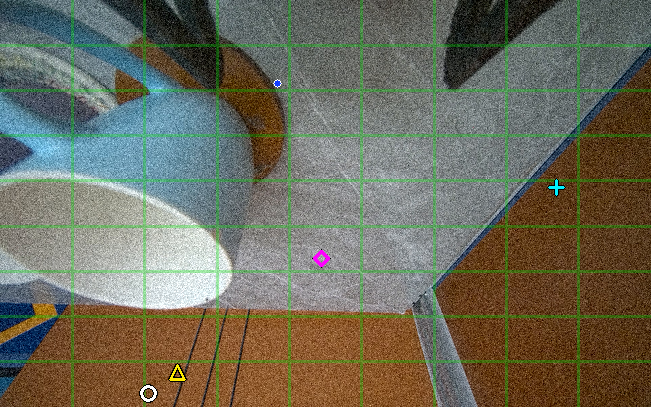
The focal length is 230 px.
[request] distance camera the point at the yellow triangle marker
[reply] about 336 mm
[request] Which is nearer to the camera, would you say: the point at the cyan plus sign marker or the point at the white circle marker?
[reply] the point at the cyan plus sign marker
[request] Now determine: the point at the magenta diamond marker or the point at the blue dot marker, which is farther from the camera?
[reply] the point at the magenta diamond marker
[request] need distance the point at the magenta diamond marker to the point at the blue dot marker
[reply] about 203 mm
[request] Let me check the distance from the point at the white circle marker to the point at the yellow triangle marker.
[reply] about 36 mm
